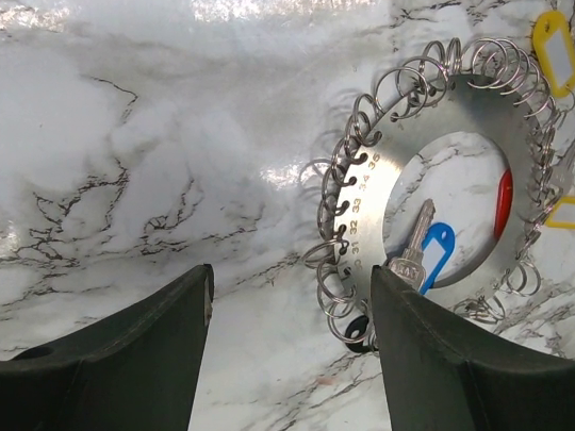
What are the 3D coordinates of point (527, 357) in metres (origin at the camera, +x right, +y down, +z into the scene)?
(0.041, 0.024, 0.068)

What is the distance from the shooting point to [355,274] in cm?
20.6

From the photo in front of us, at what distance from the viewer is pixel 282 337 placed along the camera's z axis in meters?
0.206

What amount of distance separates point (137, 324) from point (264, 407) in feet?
0.477

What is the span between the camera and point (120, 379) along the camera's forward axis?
79 millimetres

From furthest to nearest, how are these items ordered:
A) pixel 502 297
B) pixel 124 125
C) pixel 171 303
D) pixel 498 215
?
1. pixel 502 297
2. pixel 498 215
3. pixel 124 125
4. pixel 171 303

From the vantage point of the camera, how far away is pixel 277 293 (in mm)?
196

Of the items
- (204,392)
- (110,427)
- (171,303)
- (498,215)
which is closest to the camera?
(110,427)

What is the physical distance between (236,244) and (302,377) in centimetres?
8.9

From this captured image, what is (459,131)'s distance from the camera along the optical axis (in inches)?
7.99

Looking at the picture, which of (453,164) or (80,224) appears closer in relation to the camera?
(80,224)

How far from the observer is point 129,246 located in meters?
0.162

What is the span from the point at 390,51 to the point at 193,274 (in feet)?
0.408

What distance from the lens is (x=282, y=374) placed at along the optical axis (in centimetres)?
21.4

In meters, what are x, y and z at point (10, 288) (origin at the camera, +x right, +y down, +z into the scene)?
(-0.098, 0.026, 0.151)

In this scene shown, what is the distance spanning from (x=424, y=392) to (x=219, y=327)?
123mm

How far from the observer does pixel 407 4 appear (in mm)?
175

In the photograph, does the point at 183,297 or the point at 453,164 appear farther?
the point at 453,164

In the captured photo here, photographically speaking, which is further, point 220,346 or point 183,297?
point 220,346

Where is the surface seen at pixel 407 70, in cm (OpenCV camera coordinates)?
(5.4, -6.5, 18.6)

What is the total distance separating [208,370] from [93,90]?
12.9cm

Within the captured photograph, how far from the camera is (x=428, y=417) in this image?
7.9 centimetres

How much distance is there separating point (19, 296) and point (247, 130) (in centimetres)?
10.3
